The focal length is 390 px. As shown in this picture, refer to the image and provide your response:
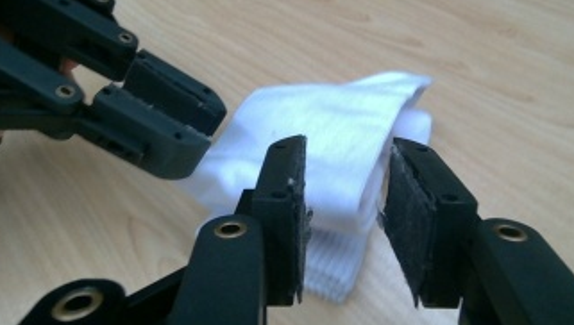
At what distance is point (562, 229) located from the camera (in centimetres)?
17.8

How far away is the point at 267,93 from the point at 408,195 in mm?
129

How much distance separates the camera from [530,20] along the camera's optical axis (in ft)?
0.94

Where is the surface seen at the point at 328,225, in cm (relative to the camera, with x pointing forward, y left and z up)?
(15.5, -1.7, -2.5)

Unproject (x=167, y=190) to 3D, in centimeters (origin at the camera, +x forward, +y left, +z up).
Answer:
(21.3, 6.3, -1.5)

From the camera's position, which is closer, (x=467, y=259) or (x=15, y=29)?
(x=467, y=259)

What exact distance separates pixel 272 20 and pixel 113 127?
204 millimetres

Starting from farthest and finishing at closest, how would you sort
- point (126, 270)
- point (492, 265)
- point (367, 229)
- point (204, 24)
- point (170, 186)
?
point (204, 24) → point (170, 186) → point (126, 270) → point (367, 229) → point (492, 265)

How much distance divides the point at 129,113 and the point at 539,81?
24.8cm

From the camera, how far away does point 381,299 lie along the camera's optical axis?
16.6 cm

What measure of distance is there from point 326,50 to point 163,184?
0.482 feet

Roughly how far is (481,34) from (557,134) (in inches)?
4.07

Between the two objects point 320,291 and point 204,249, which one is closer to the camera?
point 204,249

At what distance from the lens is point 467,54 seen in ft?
0.87

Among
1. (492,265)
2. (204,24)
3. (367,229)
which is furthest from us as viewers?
(204,24)

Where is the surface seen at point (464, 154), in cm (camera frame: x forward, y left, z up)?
(21.1, -10.0, 0.5)

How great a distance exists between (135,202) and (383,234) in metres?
0.13

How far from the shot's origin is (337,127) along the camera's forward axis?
0.17m

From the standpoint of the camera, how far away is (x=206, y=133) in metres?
0.16

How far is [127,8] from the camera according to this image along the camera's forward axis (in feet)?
1.10

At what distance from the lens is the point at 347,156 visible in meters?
0.16

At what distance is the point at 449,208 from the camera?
0.228ft

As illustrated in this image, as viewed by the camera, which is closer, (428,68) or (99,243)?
(99,243)
